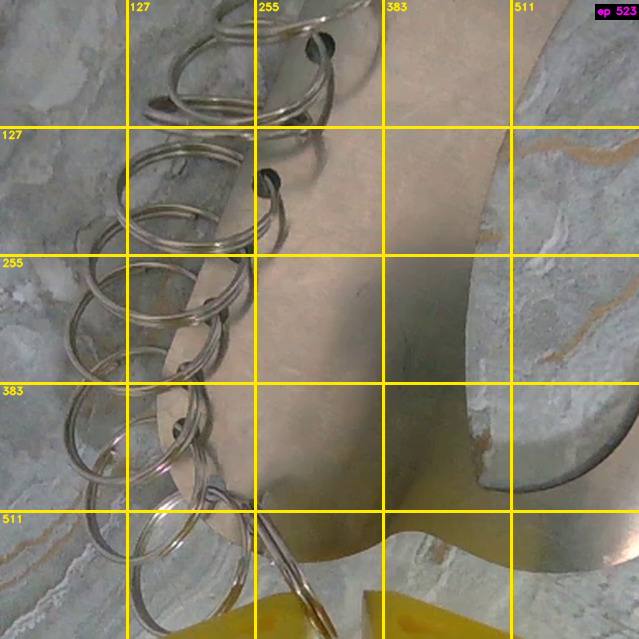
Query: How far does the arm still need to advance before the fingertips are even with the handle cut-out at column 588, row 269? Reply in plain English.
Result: The handle cut-out at column 588, row 269 lies ahead of the gripper tips, along the gripper axis, by 0.019 m.
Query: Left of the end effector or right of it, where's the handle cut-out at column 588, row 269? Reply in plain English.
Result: Horizontally, the handle cut-out at column 588, row 269 is offset from the gripper to the right.
